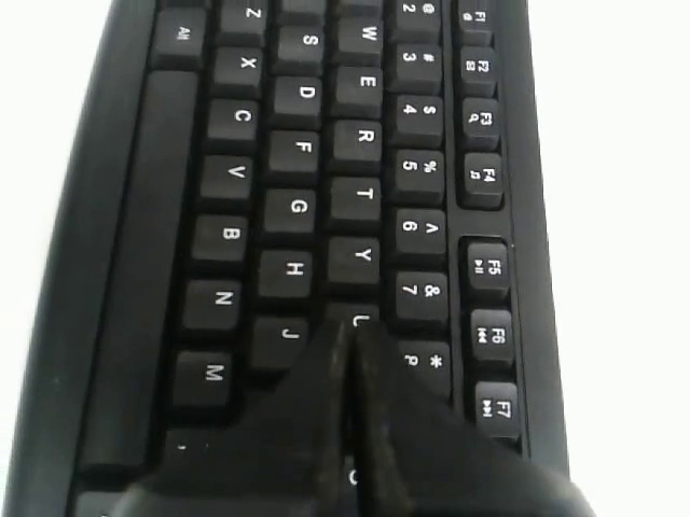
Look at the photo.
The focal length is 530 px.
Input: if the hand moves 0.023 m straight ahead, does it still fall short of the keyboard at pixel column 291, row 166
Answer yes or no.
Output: yes
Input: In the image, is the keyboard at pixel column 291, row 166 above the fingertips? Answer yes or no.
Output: Yes.
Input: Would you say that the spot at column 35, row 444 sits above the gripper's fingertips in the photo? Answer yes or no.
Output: No.
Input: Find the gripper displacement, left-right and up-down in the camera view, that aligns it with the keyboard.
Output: Shift 0.017 m to the left and 0.038 m up.
